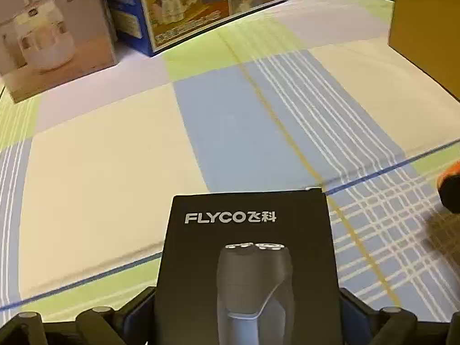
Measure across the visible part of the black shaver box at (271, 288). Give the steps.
True size ~ 7.6 cm
Edge pixels: (155, 294), (338, 285)
Size in pixels = sqrt((338 - 155)**2 + (294 - 285)**2) = 183 px
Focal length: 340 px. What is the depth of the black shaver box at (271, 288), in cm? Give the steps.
Distance from the camera = focal length * true size / size in pixels = 340 * 7.6 / 183 = 14.1 cm
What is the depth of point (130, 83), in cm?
31.1
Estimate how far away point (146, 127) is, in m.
0.268
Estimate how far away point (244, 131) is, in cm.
25.9
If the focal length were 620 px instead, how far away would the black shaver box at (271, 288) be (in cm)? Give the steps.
Distance from the camera = focal length * true size / size in pixels = 620 * 7.6 / 183 = 25.7 cm
